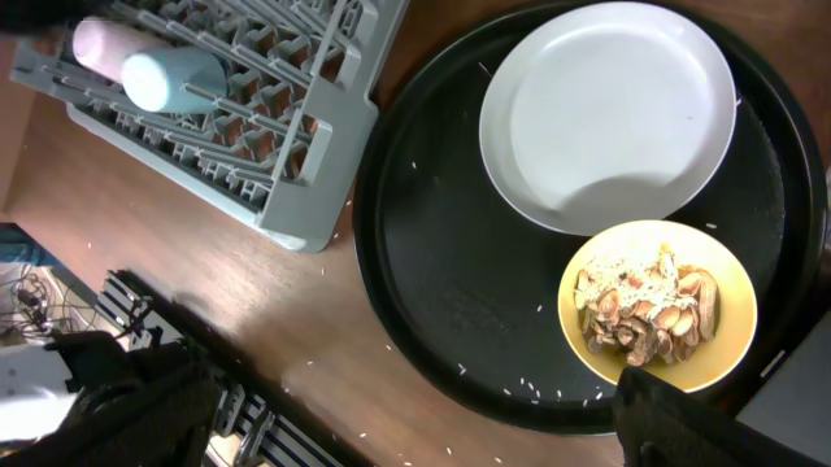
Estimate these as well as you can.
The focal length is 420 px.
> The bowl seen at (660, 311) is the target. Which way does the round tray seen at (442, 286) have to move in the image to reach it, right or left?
right
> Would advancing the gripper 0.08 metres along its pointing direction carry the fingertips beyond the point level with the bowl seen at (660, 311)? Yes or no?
no
